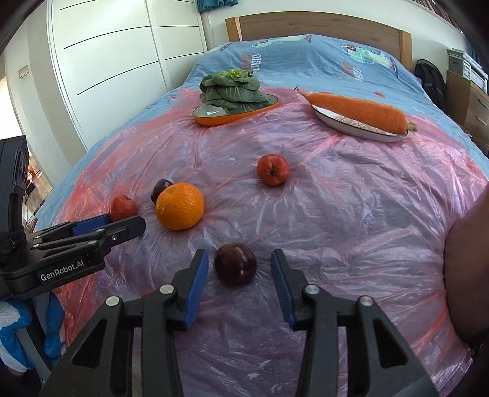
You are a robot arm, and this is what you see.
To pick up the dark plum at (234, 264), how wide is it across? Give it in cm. roughly 3.0 centimeters
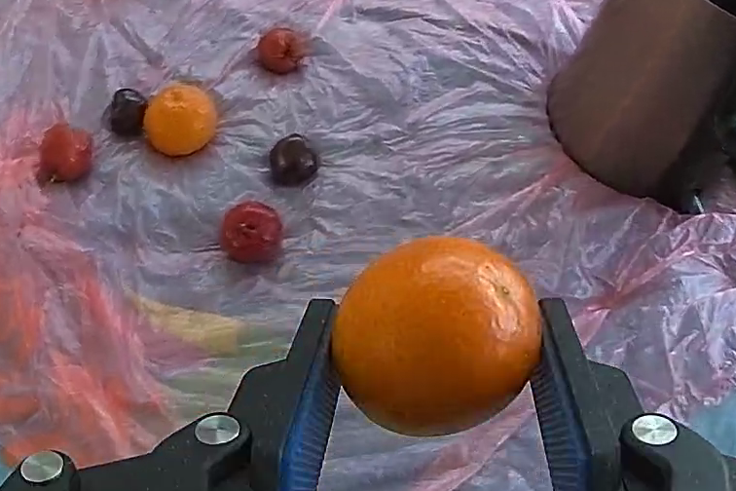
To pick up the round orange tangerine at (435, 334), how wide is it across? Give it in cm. roughly 3.8 centimeters
